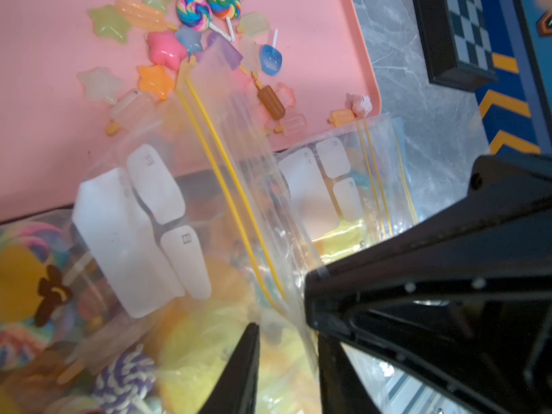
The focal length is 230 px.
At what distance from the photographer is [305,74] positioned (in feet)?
0.742

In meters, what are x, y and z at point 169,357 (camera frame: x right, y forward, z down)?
(-0.054, 0.125, 0.073)

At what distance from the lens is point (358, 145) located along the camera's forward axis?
0.169 meters

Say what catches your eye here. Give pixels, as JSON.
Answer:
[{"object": "clear ziploc bag", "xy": [137, 215]}]

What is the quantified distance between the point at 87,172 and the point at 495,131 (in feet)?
2.198

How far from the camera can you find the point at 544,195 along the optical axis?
0.204 feet

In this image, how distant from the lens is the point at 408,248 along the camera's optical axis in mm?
72

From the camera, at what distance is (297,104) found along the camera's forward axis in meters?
0.217

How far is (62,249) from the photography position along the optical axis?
108 millimetres

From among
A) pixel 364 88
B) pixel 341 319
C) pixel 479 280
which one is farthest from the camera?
pixel 364 88

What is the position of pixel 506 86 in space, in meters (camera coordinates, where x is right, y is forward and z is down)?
(0.459, 0.429, -0.224)

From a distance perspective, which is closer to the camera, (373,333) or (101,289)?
(373,333)

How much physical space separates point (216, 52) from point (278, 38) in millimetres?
70

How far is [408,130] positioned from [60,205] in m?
0.356

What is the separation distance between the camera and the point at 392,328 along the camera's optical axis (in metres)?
0.077

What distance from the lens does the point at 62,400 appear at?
105 millimetres

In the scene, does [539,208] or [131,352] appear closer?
[539,208]

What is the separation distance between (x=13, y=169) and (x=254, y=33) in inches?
7.31
